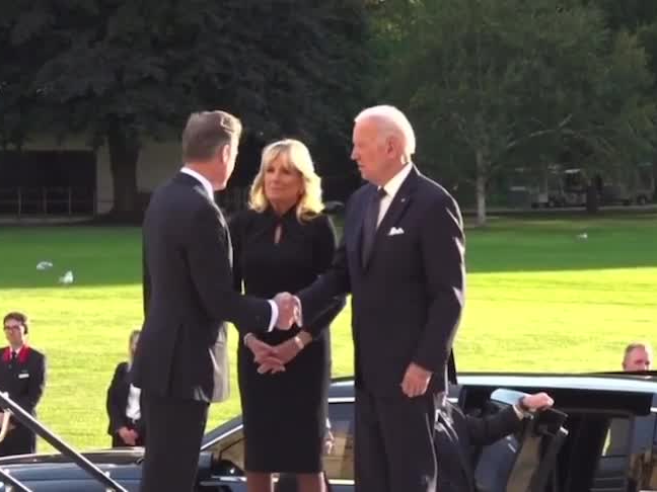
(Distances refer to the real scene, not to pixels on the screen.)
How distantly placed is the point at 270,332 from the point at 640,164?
71.1 meters

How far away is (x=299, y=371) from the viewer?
6654 millimetres

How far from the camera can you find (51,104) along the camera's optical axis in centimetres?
6838

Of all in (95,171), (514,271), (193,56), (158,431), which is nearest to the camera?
(158,431)

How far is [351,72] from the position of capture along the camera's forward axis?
241 feet

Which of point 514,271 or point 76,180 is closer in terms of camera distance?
point 514,271

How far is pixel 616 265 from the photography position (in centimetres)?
4161

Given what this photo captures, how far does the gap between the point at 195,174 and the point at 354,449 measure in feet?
4.16

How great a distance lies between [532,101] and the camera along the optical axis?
237 ft

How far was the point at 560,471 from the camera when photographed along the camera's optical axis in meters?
6.71

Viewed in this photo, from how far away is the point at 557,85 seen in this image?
7164cm

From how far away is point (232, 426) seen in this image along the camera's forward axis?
7.66 m

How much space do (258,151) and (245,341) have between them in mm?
67827

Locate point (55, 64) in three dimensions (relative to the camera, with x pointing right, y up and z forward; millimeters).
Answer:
(-10735, 7153, 66806)

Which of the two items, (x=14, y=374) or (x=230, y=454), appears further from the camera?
(x=14, y=374)

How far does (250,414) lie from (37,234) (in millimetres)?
54528

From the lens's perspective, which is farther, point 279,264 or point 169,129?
point 169,129

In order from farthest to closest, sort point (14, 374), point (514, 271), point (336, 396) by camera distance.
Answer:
1. point (514, 271)
2. point (14, 374)
3. point (336, 396)

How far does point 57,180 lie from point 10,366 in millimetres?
67241

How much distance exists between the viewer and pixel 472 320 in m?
27.2

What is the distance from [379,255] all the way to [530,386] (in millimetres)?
1138

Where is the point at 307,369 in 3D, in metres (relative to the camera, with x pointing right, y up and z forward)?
(-0.08, -0.49, 6.67)

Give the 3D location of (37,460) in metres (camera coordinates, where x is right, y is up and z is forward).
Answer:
(-1.39, -1.02, 8.13)
